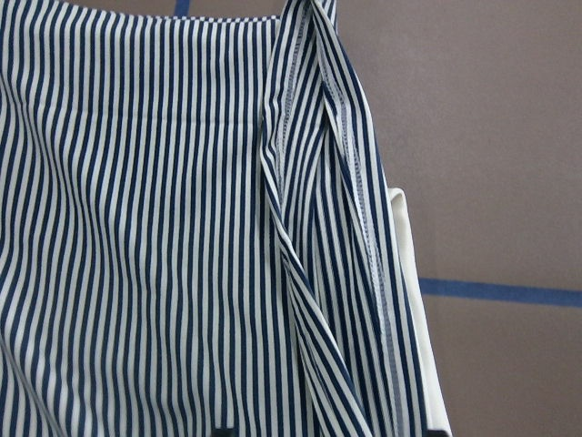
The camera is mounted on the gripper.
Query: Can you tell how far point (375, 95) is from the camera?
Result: ~288 millimeters
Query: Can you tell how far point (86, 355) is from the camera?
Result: ~226 millimeters
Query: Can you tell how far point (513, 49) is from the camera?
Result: ~304 millimeters
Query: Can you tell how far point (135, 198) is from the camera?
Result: ~252 millimeters
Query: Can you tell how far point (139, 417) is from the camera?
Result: ~219 millimeters
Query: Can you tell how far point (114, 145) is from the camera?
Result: ~263 millimeters
